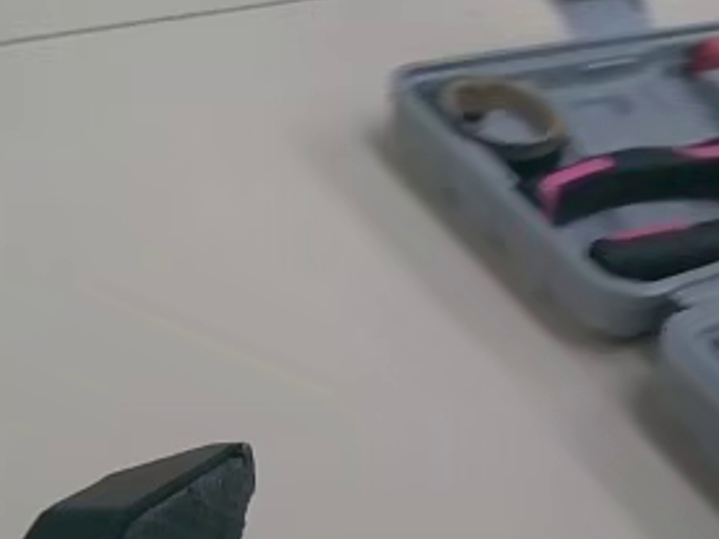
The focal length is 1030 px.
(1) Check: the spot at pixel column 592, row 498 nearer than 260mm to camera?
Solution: yes
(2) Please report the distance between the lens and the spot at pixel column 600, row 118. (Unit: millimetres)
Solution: 323
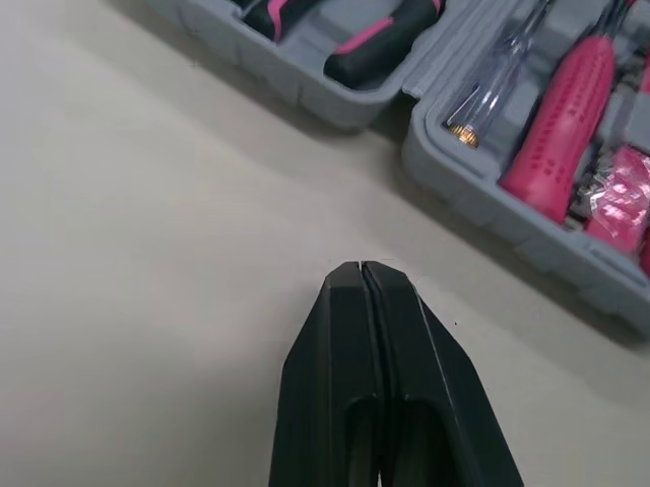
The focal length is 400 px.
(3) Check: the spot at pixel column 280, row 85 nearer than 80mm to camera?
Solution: no
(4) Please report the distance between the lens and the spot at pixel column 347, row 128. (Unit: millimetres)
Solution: 130
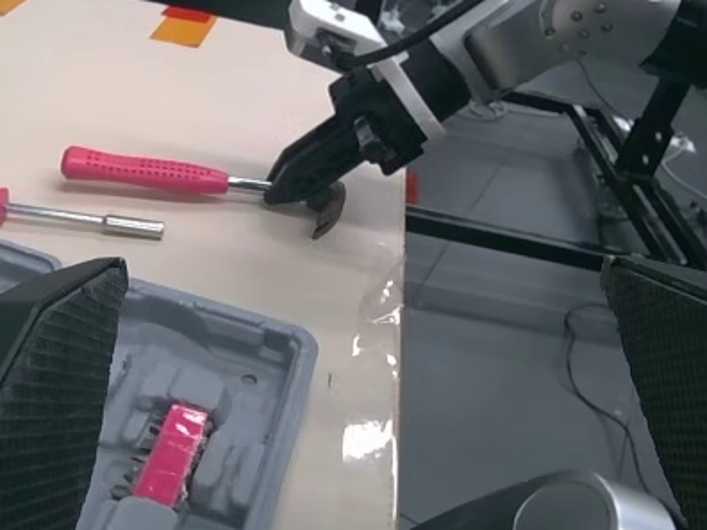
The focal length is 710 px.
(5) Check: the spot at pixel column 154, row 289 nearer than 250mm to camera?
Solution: no
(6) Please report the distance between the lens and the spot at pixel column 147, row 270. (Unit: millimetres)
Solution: 364
